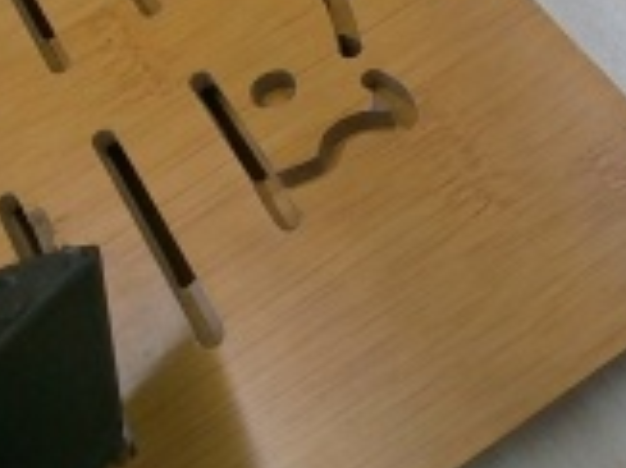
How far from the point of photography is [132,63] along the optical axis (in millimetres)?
113

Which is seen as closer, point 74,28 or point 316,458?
point 316,458

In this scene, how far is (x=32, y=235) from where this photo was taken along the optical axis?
0.110 meters

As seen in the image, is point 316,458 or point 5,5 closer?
point 316,458

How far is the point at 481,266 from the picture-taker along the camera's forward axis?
91 millimetres

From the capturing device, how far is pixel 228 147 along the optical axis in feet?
0.342

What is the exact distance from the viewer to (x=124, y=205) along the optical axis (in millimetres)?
105

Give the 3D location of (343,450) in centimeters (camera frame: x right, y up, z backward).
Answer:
(0.4, -2.2, -8.7)

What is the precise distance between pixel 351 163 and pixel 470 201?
15 mm

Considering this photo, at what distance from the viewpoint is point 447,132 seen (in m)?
0.098

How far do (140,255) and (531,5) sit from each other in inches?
2.21

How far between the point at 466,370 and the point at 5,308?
44 mm

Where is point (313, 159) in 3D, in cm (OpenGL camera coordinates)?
(0.0, 0.9, -10.1)

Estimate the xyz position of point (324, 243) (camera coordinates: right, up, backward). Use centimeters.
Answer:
(0.2, -0.1, -9.6)

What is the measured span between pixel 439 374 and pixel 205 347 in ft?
0.086

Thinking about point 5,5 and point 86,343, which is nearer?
point 86,343

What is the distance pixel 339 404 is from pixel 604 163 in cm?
4.0

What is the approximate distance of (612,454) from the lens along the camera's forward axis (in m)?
0.096

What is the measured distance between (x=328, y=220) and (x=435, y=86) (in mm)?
21

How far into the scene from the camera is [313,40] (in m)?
0.107

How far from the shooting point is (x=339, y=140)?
0.334 ft
